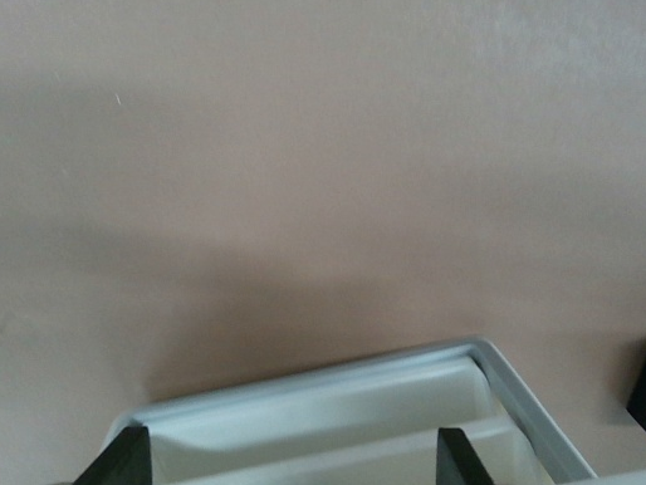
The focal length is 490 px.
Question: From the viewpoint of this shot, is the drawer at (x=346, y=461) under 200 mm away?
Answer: No

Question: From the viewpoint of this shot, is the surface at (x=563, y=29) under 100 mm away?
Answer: No

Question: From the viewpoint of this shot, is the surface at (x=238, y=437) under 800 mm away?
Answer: Yes

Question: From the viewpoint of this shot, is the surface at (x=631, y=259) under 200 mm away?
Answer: No

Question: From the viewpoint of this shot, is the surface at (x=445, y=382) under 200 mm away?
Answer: No

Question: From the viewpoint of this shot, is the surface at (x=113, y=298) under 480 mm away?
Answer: Yes

